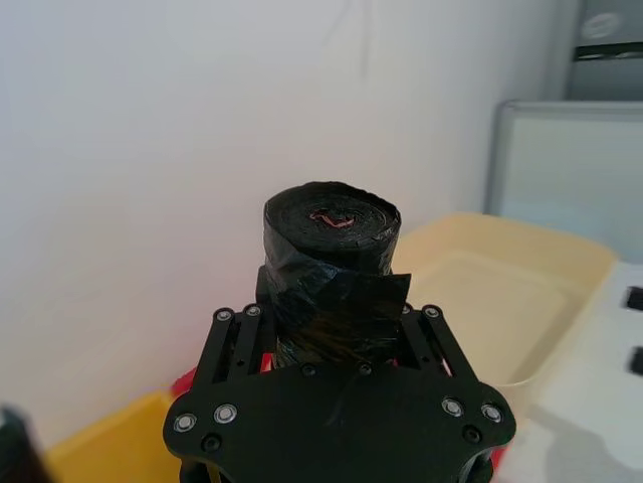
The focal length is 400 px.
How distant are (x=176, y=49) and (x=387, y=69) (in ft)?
0.889

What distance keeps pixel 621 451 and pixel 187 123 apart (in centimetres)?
48.0

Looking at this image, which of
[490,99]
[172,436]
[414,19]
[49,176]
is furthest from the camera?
[490,99]

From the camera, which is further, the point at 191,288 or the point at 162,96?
the point at 191,288

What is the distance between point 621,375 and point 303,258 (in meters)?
0.475

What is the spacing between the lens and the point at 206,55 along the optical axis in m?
0.341

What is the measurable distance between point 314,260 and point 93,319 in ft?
0.981

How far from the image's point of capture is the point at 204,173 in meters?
0.374

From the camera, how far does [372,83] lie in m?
0.485

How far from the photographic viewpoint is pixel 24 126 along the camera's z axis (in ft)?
0.895

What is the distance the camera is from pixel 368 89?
48.4 cm

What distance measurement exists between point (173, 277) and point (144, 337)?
6.5cm

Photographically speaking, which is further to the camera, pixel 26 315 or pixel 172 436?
pixel 26 315

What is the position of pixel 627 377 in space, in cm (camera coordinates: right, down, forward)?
(33.4, 15.6, 43.1)

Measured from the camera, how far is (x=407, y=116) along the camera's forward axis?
55.0 centimetres

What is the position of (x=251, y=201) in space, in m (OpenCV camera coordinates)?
(-0.076, -0.036, 0.420)

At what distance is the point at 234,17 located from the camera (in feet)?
1.136

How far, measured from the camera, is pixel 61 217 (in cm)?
30.6

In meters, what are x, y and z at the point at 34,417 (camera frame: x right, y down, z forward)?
(-0.243, 0.153, 0.330)

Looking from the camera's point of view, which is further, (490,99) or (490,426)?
(490,99)

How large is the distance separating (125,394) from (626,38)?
1229 millimetres

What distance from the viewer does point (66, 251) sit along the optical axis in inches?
12.40

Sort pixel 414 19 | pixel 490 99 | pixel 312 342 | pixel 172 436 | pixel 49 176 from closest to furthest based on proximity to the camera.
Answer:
pixel 172 436 < pixel 312 342 < pixel 49 176 < pixel 414 19 < pixel 490 99
